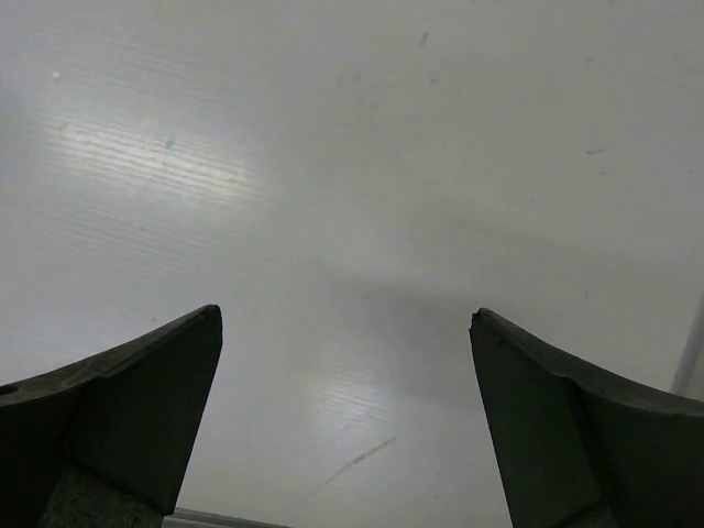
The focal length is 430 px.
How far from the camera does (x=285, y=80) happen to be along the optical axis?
286 mm

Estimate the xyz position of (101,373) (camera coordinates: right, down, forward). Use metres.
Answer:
(-0.052, 0.023, 0.086)

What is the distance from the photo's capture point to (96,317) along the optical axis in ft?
0.961

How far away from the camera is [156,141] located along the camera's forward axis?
0.283 m

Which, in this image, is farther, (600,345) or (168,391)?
(600,345)

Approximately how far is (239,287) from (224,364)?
0.186 feet

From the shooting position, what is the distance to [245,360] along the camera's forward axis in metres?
0.307

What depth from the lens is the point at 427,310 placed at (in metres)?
0.314

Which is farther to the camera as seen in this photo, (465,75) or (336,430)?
(336,430)

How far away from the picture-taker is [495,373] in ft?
0.400

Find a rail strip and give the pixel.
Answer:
(693, 352)

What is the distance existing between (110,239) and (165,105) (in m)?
0.097

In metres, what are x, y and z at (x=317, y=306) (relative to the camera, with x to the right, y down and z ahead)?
(-0.031, 0.032, 0.306)

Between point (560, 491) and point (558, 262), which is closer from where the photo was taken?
point (560, 491)

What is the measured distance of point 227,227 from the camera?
29.4 cm

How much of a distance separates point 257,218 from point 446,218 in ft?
0.431

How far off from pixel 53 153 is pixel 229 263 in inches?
5.21

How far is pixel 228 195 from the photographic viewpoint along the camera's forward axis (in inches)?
11.47
